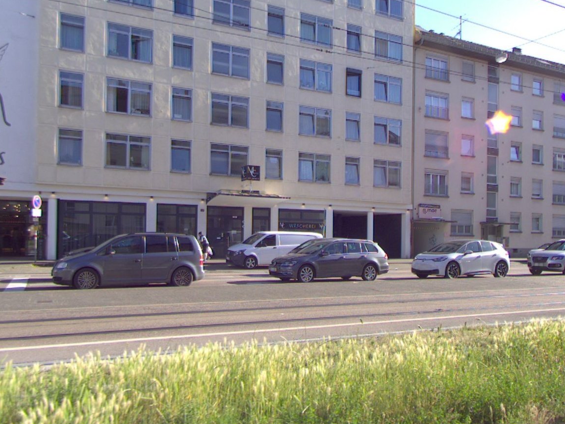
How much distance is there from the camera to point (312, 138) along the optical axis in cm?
3075

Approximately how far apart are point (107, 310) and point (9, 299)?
2491mm

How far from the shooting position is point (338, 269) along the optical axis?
17.1m

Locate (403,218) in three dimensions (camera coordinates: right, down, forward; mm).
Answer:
(8622, 420, 34473)

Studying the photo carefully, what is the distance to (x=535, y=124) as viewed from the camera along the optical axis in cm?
4132

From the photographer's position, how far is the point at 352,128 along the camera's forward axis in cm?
3262

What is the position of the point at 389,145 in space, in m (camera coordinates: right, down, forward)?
(7.37, -4.34, 33.45)

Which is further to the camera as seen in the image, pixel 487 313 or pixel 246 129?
pixel 246 129

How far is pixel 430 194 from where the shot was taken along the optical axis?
35.6 metres

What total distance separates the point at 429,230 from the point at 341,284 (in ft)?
82.2

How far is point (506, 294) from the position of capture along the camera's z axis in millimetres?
12654

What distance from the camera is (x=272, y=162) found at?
97.0ft

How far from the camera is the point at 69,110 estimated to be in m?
24.4

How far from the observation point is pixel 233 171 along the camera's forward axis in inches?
1114

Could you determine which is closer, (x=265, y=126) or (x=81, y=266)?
(x=81, y=266)

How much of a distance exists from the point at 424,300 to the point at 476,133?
30129 millimetres

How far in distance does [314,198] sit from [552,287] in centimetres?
1769

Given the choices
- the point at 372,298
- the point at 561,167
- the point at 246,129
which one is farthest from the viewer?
the point at 561,167

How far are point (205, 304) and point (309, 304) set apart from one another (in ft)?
7.10

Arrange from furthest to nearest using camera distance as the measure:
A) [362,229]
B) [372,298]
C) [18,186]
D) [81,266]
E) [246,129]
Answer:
[362,229] → [246,129] → [18,186] → [81,266] → [372,298]

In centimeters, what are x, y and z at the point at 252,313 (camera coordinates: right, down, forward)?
(-56, 183, 897)

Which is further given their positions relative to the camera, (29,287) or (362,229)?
(362,229)

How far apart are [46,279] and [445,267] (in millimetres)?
14208
